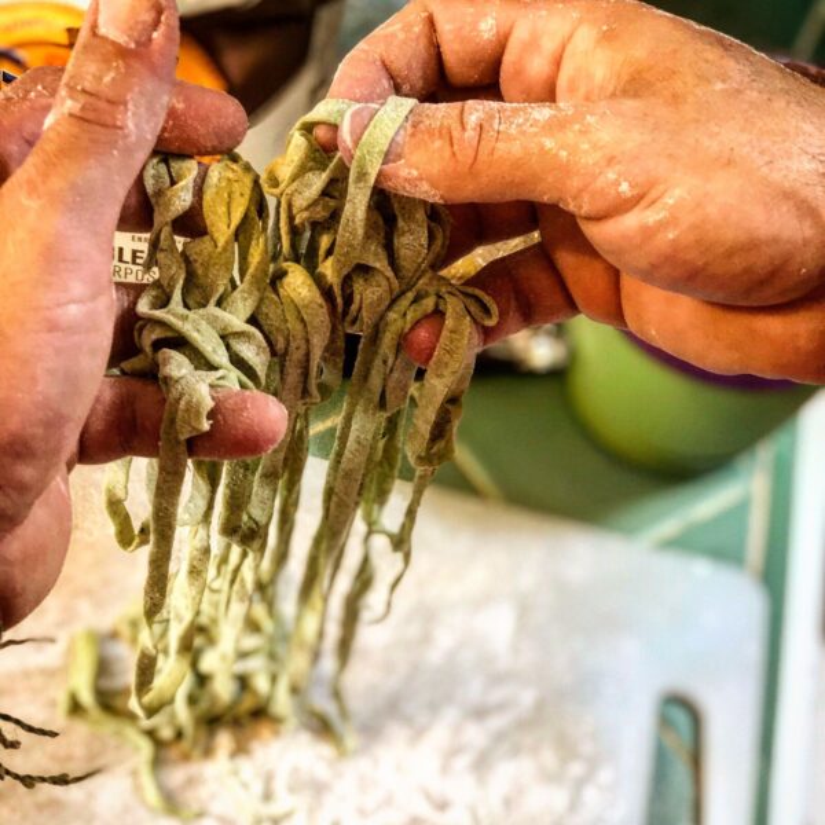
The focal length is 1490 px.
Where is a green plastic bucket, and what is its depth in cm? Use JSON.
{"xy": [668, 403], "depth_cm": 80.9}
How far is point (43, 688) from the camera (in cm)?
62.7
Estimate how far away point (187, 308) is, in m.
0.46
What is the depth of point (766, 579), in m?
0.81
